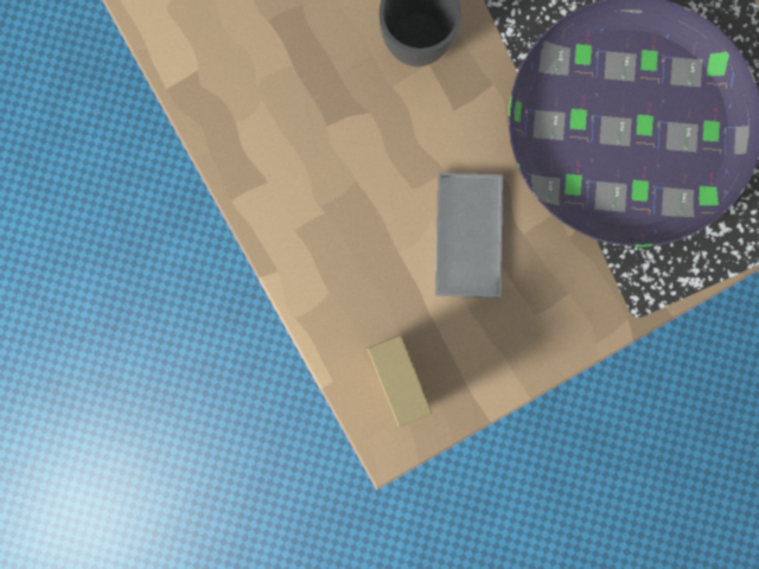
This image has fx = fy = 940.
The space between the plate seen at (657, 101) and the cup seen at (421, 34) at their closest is 6.1 centimeters.
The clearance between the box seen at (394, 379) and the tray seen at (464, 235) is 4.8 centimeters.
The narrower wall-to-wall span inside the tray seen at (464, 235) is 5.2 centimeters.
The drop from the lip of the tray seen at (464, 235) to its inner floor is 0.8 centimeters.
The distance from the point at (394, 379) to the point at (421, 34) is 31.3 centimeters.
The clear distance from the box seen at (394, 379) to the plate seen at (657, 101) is 16.4 centimeters.
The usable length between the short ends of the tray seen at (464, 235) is 10.3 centimeters.
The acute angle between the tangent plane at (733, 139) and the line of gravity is 58°.
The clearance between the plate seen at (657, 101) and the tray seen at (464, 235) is 1.8 centimeters.
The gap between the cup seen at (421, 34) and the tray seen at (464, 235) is 9.3 centimeters.
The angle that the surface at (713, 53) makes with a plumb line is 50°.
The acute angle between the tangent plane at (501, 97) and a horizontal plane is 0°.
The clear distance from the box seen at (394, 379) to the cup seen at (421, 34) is 23.0 centimeters.
